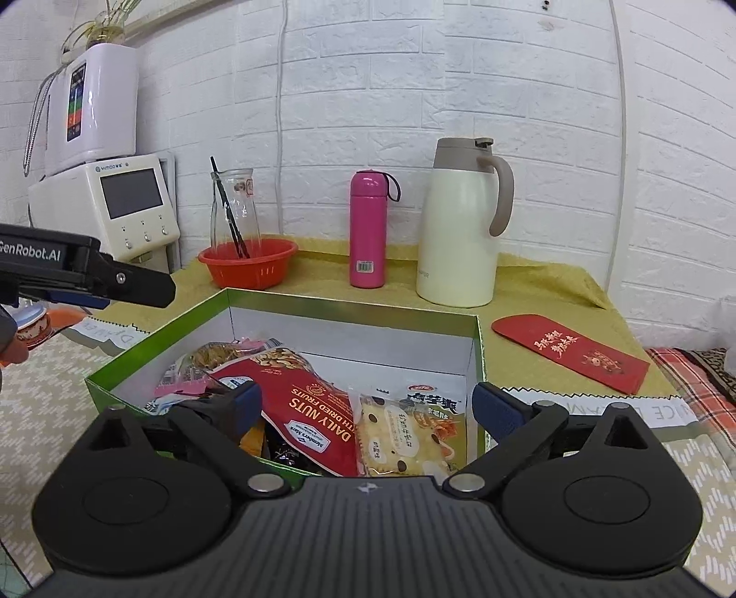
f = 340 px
Looking at this photo, what's the depth of the spot at pixel [291, 412]?
roughly 0.211 metres
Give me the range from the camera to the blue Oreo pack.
not in view
I'd like the distance from the camera to the biscuit pack at [398, 438].
roughly 0.205 metres
Where in the image do you see the red envelope, and how far from the camera (in m)?
[569, 352], 0.376 metres
